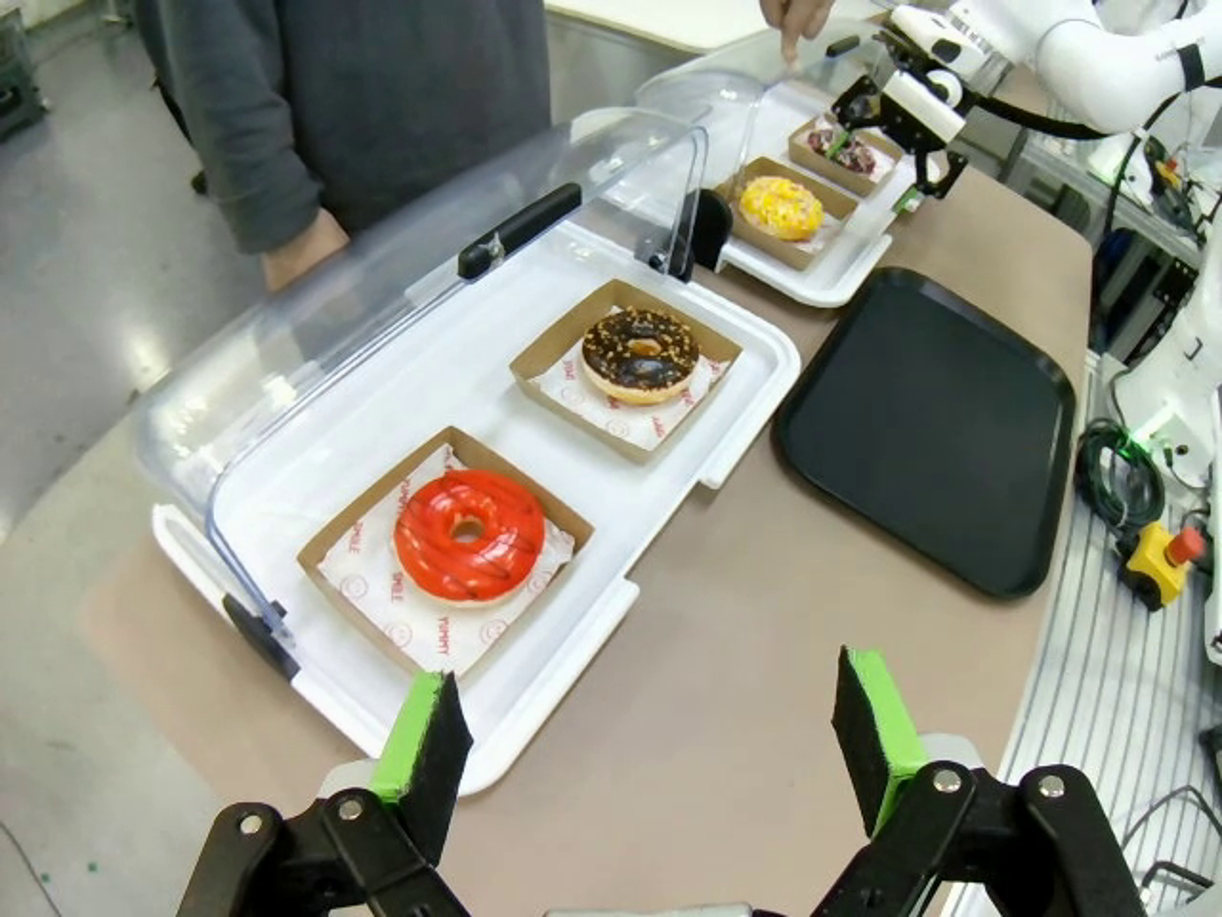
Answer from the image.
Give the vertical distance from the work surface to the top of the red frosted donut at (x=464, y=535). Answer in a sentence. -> It reaches 0.04 metres.
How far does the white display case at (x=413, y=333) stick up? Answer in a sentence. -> It stands 0.21 metres high.
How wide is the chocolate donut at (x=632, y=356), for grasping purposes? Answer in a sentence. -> That'd be about 0.09 metres.
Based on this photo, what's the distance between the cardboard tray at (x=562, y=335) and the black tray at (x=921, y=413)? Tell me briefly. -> Just about 0.33 metres.
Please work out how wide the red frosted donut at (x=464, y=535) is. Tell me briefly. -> Approximately 0.09 metres.
